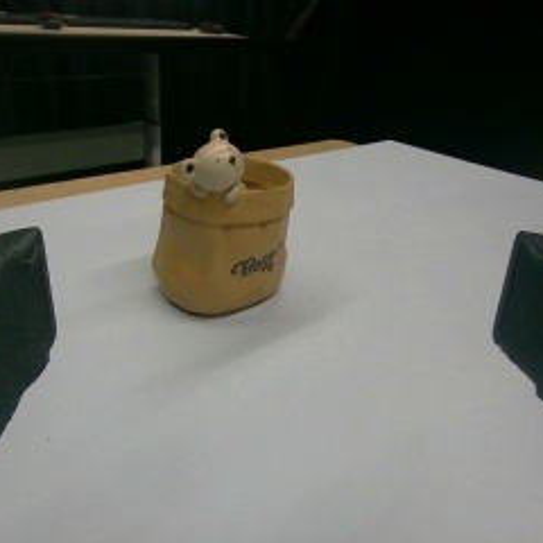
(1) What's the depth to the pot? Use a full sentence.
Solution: The pot lies at roughly 27.2 cm from the camera.
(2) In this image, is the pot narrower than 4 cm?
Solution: No
